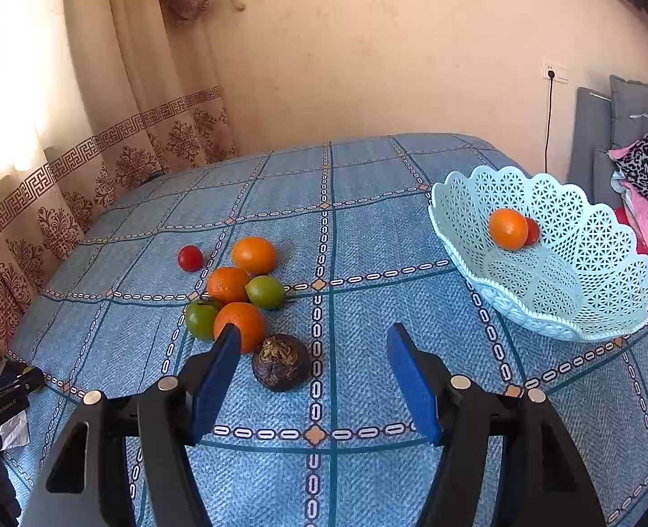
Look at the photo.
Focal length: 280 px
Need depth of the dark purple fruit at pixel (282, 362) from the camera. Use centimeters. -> 16.6 centimeters.
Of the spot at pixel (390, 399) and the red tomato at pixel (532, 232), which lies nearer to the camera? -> The spot at pixel (390, 399).
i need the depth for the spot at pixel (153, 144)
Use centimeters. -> 63.1 centimeters.
